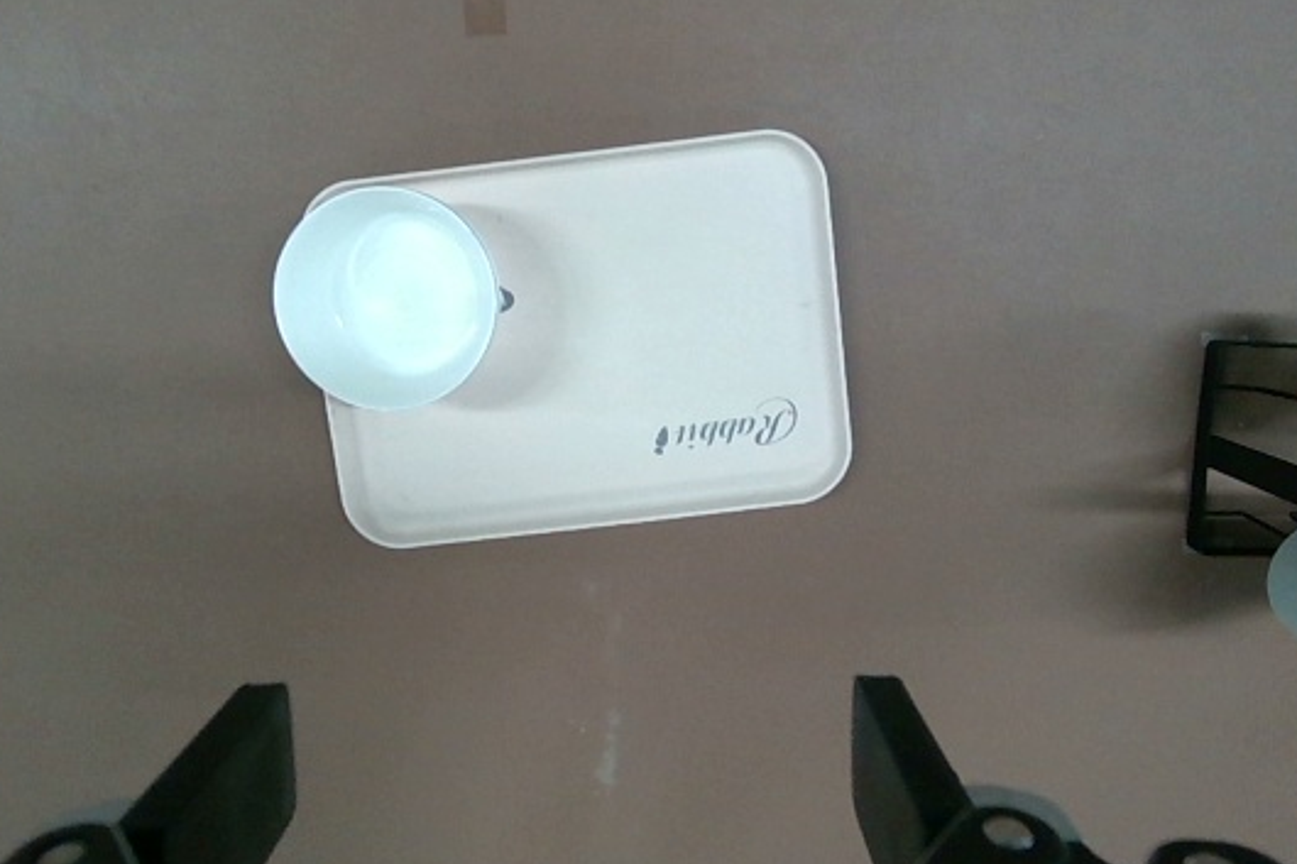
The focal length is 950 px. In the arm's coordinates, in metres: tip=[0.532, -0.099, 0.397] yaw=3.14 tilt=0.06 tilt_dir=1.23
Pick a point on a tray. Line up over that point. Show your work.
Tray: pixel (681, 331)
Where the gripper would land: (632, 348)
Error right in the image ≈ 0.029 m
Error up in the image ≈ 0.009 m
Image right, in the arm's axes = (cos(yaw), sin(yaw)) = (cos(3.14), sin(3.14)) = (-1.000, 0.002)
Image up, in the arm's axes = (-sin(yaw), cos(yaw)) = (-0.002, -1.000)
Move = error right × image right + error up × image up = 0.029 × (-1.000, 0.002) + 0.009 × (-0.002, -1.000) = (-0.029, -0.009) m
Target = tip + move = (0.532, -0.099) + (-0.029, -0.009) = (0.503, -0.108) m
Length of the move = √((-0.029)² + (-0.009)²) = 0.030 m
Lined up before moving (within 0.02 m)? 0.030 ≥ 0.02, so no
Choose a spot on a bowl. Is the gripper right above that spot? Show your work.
Bowl: pixel (385, 294)
Where the gripper would land: (632, 348)
Error right in the image ≈ -0.140 m
Error up in the image ≈ 0.037 m
Image right, in the arm's axes = (cos(yaw), sin(yaw)) = (cos(3.14), sin(3.14)) = (-1.000, 0.002)
Image up, in the arm's axes = (-sin(yaw), cos(yaw)) = (-0.002, -1.000)
Move = error right × image right + error up × image up = -0.140 × (-1.000, 0.002) + 0.037 × (-0.002, -1.000) = (0.140, -0.037) m
Target = tip + move = (0.532, -0.099) + (0.140, -0.037) = (0.672, -0.136) m
Length of the move = √(0.140² + (-0.037)²) = 0.145 m
Lined up (within 0.02 m)? 0.145 ≥ 0.02, so no
